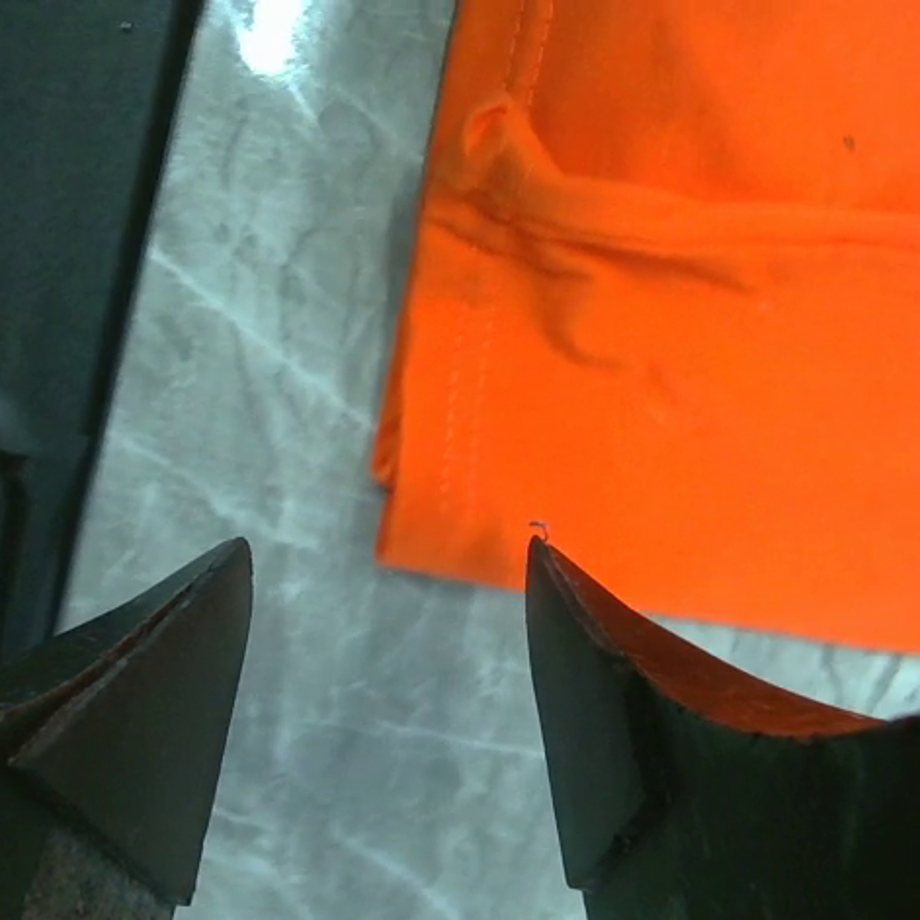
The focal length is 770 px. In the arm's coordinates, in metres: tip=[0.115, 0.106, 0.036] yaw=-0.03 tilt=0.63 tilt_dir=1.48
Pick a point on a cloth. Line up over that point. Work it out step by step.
Cloth: at (711, 336)
Spot straight below the gripper: (384, 515)
Error right in the picture ≈ 0.074 m
Error up in the picture ≈ 0.040 m
Picture right, in the arm's axes = (cos(yaw), sin(yaw)) = (cos(-0.03), sin(-0.03)) = (1.000, -0.030)
Picture up, in the arm's axes = (-sin(yaw), cos(yaw)) = (0.030, 1.000)
Move = error right * picture right + error up * picture up = 0.074 * (1.000, -0.030) + 0.040 * (0.030, 1.000) = (0.075, 0.038) m
New position = tip + move = (0.115, 0.106) + (0.075, 0.038) = (0.190, 0.144) m
Distance to move = sqrt(0.075^2 + 0.038^2) = 0.084 m
Lined up to begin with (within 0.02 m)? 0.084 >= 0.02, so no
